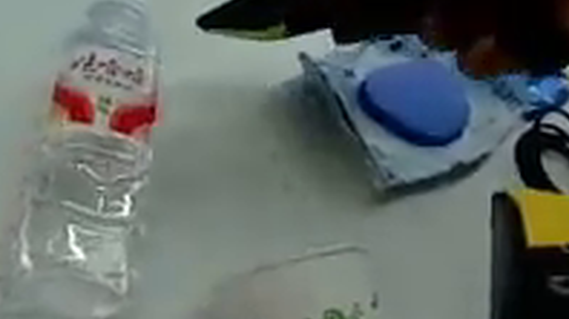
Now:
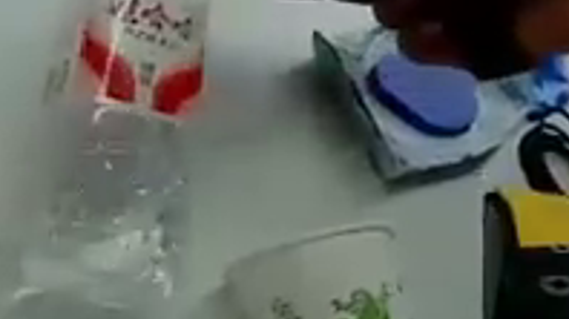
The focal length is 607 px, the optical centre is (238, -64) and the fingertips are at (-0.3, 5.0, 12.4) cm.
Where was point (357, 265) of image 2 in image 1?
[330, 286]
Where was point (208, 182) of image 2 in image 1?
[195, 205]
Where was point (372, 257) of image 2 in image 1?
[346, 277]
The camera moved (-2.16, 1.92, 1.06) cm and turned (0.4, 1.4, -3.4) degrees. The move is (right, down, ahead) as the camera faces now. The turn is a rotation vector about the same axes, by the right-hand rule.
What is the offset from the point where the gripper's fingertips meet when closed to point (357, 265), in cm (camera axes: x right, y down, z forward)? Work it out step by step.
In image 1: (330, 286)
Lens distortion: too large to triangulate
Depth by eye: about 19.7 cm
Right of the camera: about 4.4 cm
Down from the camera: about 12.1 cm
From the fingertips = (right, down, depth) - fingertips = (4.4, 12.1, 19.7) - (-0.3, 5.0, 12.4) = (4.7, 7.1, 7.3) cm
Between the fingers? no
